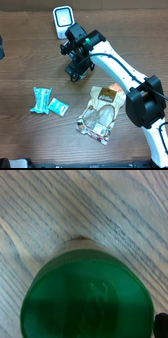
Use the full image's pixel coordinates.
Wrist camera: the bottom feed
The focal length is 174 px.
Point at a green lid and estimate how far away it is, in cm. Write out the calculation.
Pixel: (86, 303)
Edges: (23, 301), (151, 301)
Size in pixels = 151 - 23 = 128 px
True size ≈ 6.2 cm
Distance = focal length * true size / size in pixels = 174 * 6.2 / 128 = 8.4 cm
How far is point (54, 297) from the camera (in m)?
0.081
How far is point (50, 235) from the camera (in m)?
0.160
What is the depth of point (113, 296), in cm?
8.2
